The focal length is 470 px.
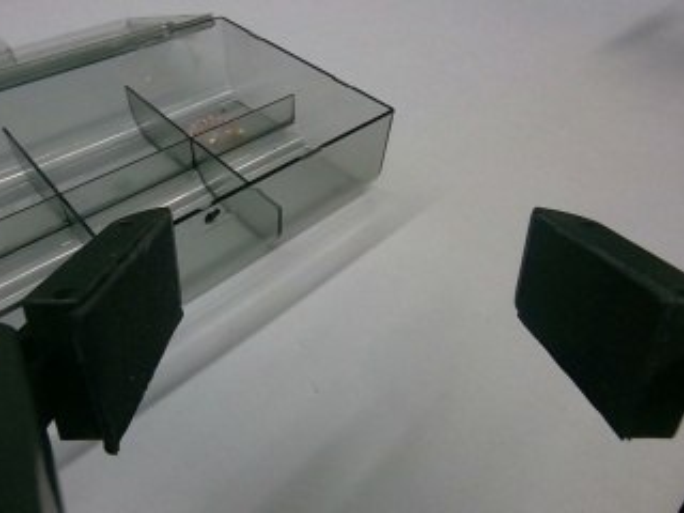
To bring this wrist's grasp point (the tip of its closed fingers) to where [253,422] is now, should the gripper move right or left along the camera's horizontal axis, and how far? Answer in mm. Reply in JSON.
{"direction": "left", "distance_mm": 27}

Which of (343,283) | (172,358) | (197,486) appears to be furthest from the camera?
(343,283)

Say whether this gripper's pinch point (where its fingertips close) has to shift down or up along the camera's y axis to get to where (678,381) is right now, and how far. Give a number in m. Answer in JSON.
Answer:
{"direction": "down", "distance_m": 0.025}

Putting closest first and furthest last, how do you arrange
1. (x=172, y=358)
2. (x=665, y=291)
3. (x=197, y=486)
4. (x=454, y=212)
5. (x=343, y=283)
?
(x=665, y=291) → (x=197, y=486) → (x=172, y=358) → (x=343, y=283) → (x=454, y=212)

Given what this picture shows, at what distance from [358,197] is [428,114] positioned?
0.091 meters

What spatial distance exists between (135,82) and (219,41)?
2.00 inches

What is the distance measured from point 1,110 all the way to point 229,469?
0.595ft

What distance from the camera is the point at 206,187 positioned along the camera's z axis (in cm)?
21.3

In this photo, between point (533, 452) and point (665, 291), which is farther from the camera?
point (533, 452)

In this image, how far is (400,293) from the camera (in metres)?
0.186

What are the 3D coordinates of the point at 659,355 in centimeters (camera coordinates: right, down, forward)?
(5.0, 1.6, 7.5)

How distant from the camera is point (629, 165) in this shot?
0.259 metres

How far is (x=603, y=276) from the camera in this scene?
3.29 inches

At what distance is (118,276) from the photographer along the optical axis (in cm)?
7.6

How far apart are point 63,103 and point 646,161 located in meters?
0.304

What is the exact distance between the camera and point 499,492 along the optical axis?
0.451 feet

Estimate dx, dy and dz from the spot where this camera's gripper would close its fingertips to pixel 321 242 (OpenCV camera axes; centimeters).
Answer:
(-0.8, -0.1, 9.4)

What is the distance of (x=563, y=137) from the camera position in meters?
0.273

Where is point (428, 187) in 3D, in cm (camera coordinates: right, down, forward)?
(4.3, -3.5, 23.4)

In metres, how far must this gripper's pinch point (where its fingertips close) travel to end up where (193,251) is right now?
0.068

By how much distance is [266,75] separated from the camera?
24.0cm

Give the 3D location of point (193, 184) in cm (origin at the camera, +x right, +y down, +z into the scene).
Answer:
(-7.0, -3.4, 21.3)

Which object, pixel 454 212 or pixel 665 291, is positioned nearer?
pixel 665 291

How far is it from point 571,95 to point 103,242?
12.41 inches

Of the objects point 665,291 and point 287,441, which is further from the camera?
point 287,441

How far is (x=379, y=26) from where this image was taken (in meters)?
0.366

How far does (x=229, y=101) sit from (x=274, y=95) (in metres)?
0.040
